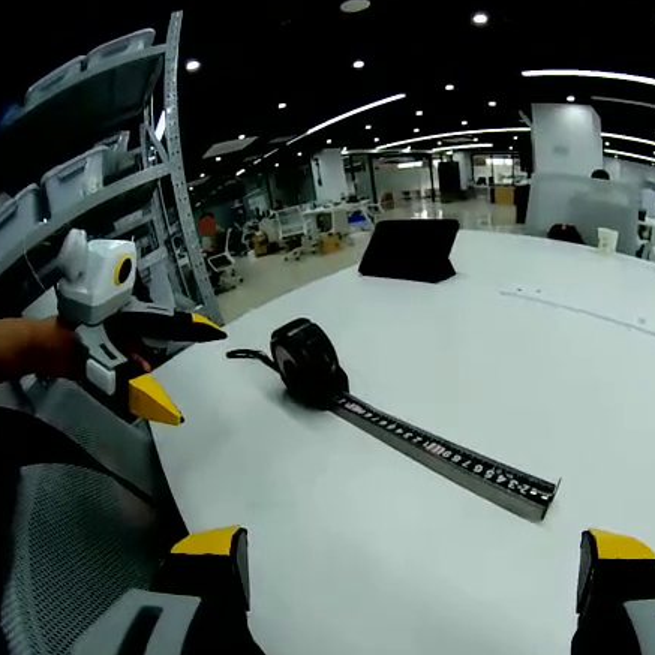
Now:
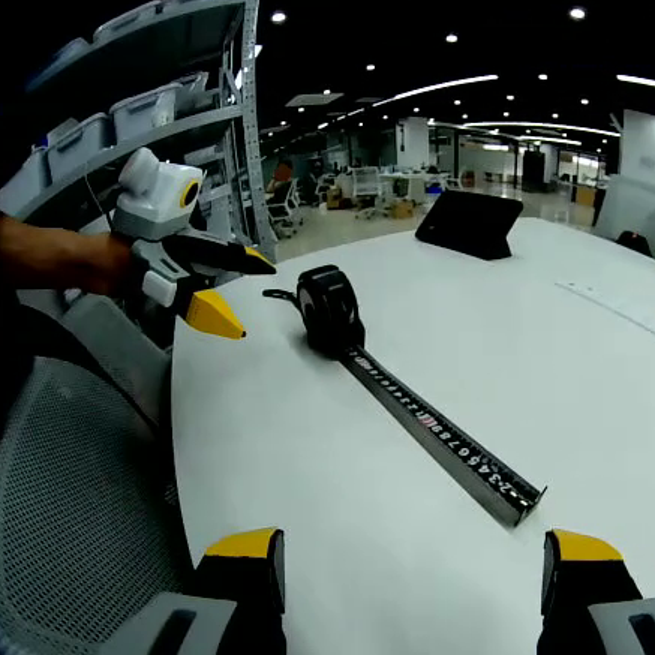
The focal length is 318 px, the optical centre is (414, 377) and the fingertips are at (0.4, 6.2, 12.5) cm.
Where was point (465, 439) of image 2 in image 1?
[475, 457]
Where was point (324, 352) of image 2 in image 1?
[311, 405]
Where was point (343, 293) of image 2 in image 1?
[322, 344]
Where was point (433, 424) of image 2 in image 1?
[442, 451]
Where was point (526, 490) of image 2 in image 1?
[543, 486]
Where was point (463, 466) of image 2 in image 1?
[482, 482]
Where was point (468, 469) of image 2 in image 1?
[487, 483]
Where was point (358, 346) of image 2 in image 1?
[345, 393]
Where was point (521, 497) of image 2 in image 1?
[541, 494]
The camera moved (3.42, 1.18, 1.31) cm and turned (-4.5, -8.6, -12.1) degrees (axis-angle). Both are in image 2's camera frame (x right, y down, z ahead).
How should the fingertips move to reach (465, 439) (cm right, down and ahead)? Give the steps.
Same point in image 1: (475, 457)
Lens distortion: small
Corrected for the turn = (475, 457) rotated by (4.5, 8.6, 12.1) degrees = (508, 450)
Parallax in x = 508 - 465 = 43 px
Pixels from centre = 508 - 414 = 94 px
Depth = (focal length * move right - pixels from centre * move ahead) / parallax = (318 * 3.42 - 94 * 1.31) / 43 = (1087.56 - 123.14) / 43 = 964.42 / 43 = 22.4 cm
Right of the camera = (x - centre x) * depth / focal length = (465 - 414) * 22.4 / 318 = 3.6 cm
Down from the camera = (y - centre y) * depth / focal length = (439 - 377) * 22.4 / 318 = 4.4 cm
From the fingertips = (right, down, depth) - fingertips = (3.6, 4.4, 22.4) - (0.4, 6.2, 12.5) = (3.2, -1.8, 9.9) cm
Between the fingers? no
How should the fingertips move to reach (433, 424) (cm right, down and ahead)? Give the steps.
Same point in image 1: (442, 451)
Lens distortion: small
Corrected for the turn = (442, 451) rotated by (4.5, 8.6, 12.1) degrees = (476, 436)
Parallax in x = 476 - 433 = 43 px
Pixels from centre = 476 - 414 = 62 px
Depth = (focal length * move right - pixels from centre * move ahead) / parallax = (318 * 3.42 - 62 * 1.31) / 43 = (1087.56 - 81.22) / 43 = 1006.34 / 43 = 23.4 cm
Right of the camera = (x - centre x) * depth / focal length = (433 - 414) * 23.4 / 318 = 1.4 cm
Down from the camera = (y - centre y) * depth / focal length = (424 - 377) * 23.4 / 318 = 3.5 cm
From the fingertips = (right, down, depth) - fingertips = (1.4, 3.5, 23.4) - (0.4, 6.2, 12.5) = (1.0, -2.7, 10.9) cm
Between the fingers? no
